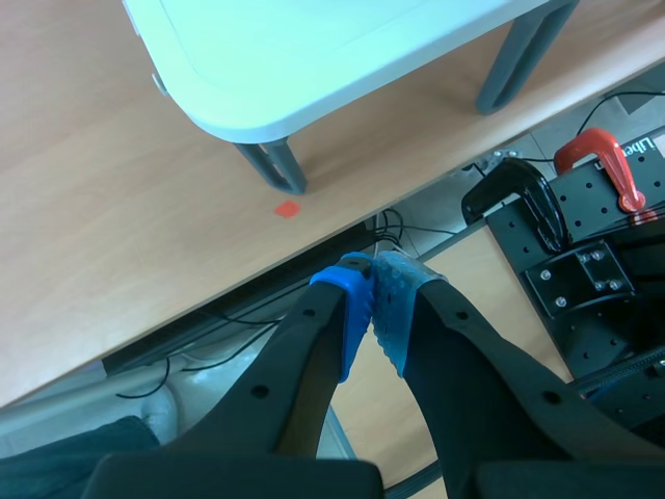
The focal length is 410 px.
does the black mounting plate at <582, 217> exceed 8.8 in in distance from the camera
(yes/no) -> Yes
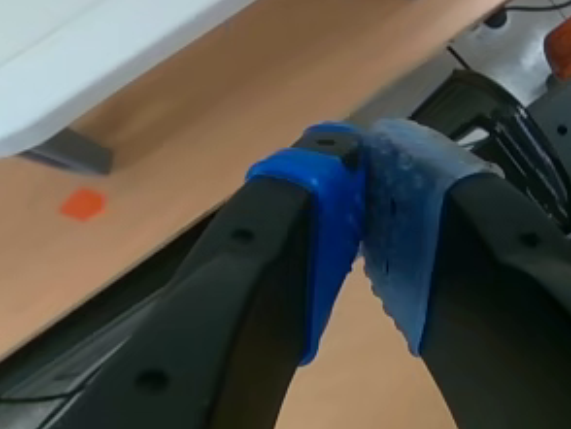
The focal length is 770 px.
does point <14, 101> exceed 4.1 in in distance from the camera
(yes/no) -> Yes
